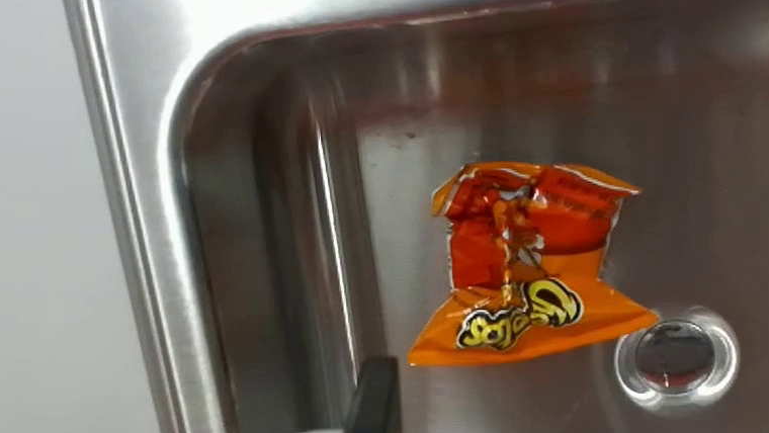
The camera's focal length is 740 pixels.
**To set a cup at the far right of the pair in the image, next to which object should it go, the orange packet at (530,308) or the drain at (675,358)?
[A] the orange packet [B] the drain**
B

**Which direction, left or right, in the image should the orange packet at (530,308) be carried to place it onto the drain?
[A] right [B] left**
A

